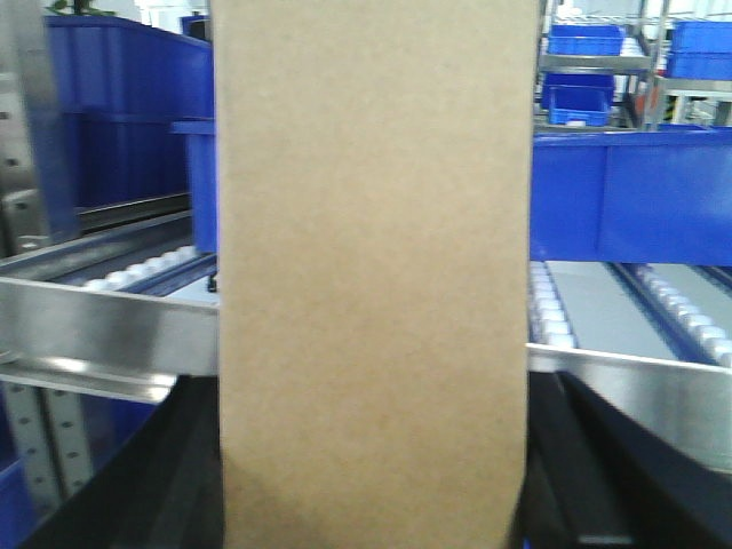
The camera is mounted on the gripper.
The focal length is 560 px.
Where in the image can you see the cardboard box? It may not be in the frame, in which case answer "null".

(373, 263)

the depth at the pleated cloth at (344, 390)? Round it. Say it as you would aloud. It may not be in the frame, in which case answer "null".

null

Along the viewing direction, how far away is the point at (448, 237)? Round it. Say it as you would aloud.

Nine centimetres.

